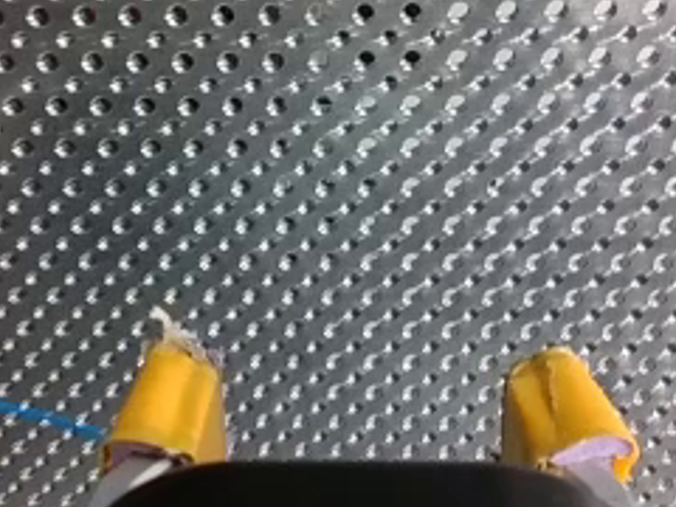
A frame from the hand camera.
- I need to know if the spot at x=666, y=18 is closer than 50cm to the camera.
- yes
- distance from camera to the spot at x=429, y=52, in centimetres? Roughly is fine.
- approx. 36cm
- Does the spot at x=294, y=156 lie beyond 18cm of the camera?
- yes
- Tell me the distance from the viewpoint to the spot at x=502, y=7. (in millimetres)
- approx. 356mm
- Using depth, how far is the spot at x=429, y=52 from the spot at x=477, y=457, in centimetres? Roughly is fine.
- approx. 23cm
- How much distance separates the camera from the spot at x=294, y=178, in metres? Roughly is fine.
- approx. 0.40m
